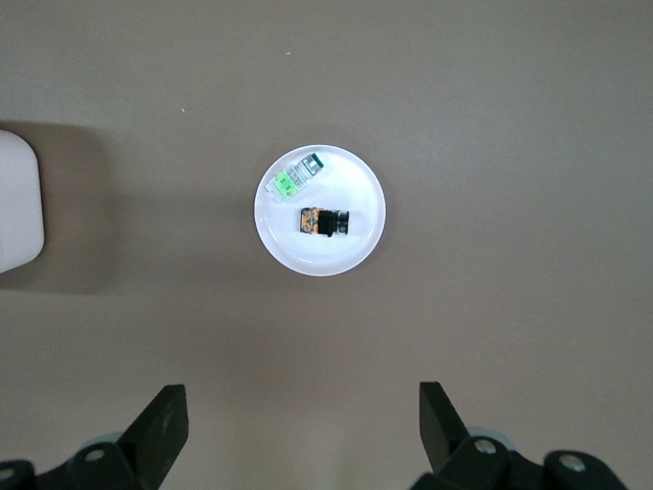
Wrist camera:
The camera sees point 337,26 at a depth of 52.1 cm.
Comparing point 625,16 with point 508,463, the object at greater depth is point 625,16.
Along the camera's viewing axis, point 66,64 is 55.1 cm out.
